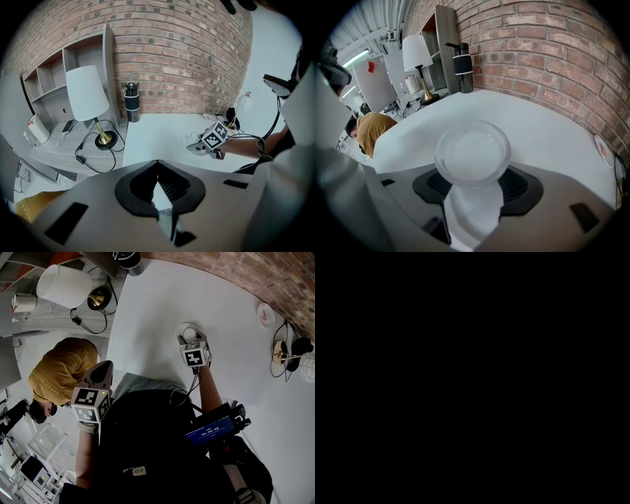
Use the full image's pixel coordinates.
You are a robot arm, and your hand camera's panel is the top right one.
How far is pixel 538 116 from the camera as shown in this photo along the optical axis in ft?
0.663

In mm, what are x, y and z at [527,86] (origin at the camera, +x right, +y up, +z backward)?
(227, 164, -259)

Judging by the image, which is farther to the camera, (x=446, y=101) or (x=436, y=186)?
(x=446, y=101)

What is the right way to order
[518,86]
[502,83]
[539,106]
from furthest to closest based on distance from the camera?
[502,83] → [518,86] → [539,106]

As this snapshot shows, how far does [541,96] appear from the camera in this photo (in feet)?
0.771

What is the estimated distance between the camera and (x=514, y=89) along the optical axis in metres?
0.308

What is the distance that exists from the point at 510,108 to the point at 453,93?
0.389 meters

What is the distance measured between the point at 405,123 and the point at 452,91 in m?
0.344

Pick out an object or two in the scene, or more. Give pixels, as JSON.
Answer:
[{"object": "dish", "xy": [602, 146]}, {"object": "translucent white cup", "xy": [471, 150]}]

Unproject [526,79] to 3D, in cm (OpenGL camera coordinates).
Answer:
(21.8, 19.0, -24.3)

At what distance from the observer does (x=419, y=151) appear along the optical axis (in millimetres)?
145

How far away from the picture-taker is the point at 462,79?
34.0cm

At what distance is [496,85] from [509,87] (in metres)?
0.068

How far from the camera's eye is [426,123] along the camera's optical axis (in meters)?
0.219

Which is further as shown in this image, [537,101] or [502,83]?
[502,83]

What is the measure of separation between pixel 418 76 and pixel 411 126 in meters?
1.067

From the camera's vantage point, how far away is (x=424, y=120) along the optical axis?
238 millimetres

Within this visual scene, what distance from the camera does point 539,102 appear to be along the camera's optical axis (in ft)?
0.836
